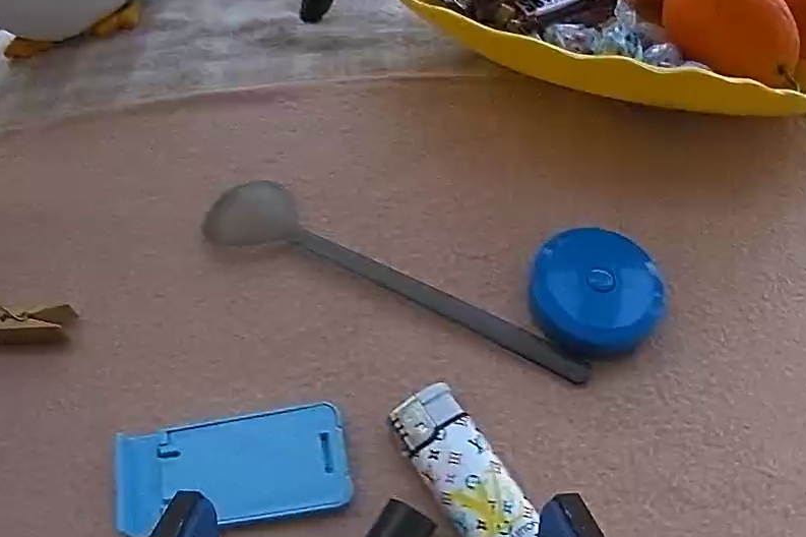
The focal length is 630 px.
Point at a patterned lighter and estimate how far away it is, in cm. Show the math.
Pixel: (493, 517)
Edges: (453, 526), (517, 484)
Span in the image = sqrt((517 - 453)^2 + (526 - 484)^2) = 77 px
Physical span: about 2.3 cm
Distance = focal length * physical span / span in the image = 630 * 2.3 / 77 = 18.8 cm
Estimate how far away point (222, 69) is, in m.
0.31
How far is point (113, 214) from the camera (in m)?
0.26
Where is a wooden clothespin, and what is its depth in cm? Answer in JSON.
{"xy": [42, 324], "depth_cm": 22.1}
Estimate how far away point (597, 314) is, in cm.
20.2
